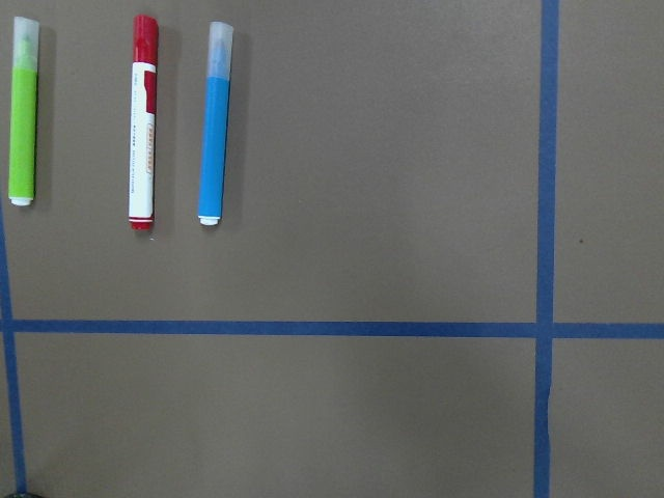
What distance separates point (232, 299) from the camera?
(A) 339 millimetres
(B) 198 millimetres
A
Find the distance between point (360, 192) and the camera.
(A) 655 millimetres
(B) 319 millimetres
B
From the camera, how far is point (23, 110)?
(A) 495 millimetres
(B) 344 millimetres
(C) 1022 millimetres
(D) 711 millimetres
B
